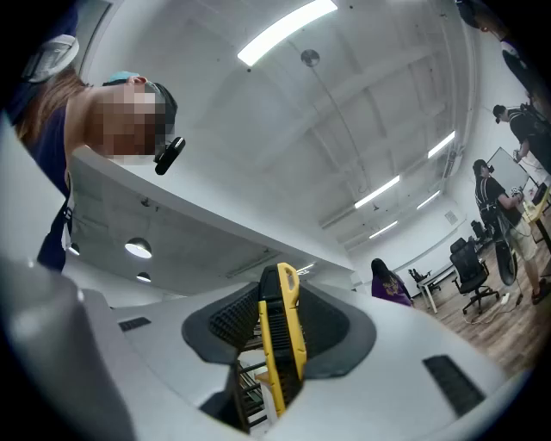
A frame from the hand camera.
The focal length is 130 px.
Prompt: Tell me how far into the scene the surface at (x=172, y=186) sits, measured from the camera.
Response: approx. 101.0cm

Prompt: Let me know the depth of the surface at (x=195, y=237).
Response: approx. 356.0cm

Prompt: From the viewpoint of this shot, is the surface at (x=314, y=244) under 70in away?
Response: no

